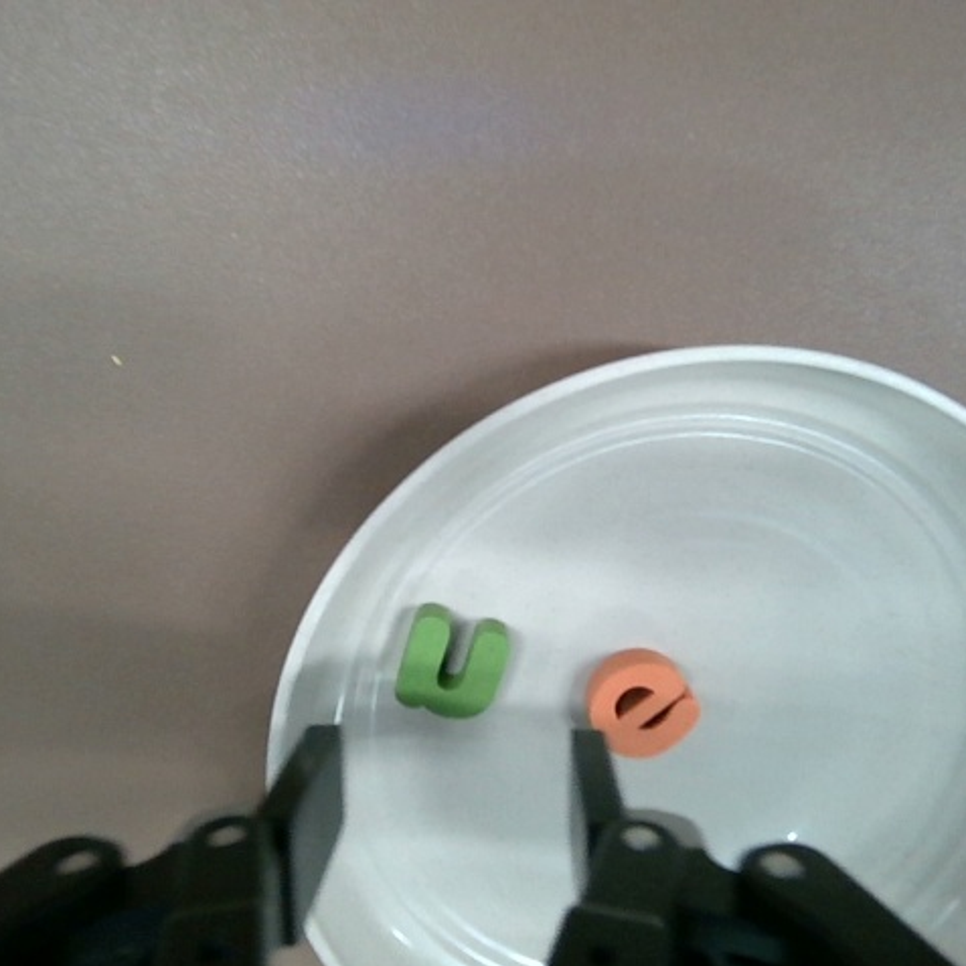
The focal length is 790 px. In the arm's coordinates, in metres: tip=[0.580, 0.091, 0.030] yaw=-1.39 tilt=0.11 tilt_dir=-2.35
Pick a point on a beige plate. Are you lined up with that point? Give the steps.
Beige plate: pixel (833, 527)
Going straight down, the gripper lands at: (458, 726)
Gap right in the picture ≈ 0.090 m
Gap up in the picture ≈ 0.043 m
Picture right, in the arm's axes = (cos(yaw), sin(yaw)) = (cos(-1.39), sin(-1.39)) = (0.180, -0.984)
Picture up, in the arm's axes = (-sin(yaw), cos(yaw)) = (0.984, 0.180)
Move = gap right · picture right + gap up · picture up = 0.090 · (0.180, -0.984) + 0.043 · (0.984, 0.180) = (0.059, -0.081) m
New position = tip + move = (0.580, 0.091) + (0.059, -0.081) = (0.639, 0.010) m
Length of the move = √(0.059² + (-0.081)²) = 0.100 m
Lined up (within 0.02 m)? 0.100 ≥ 0.02, so no
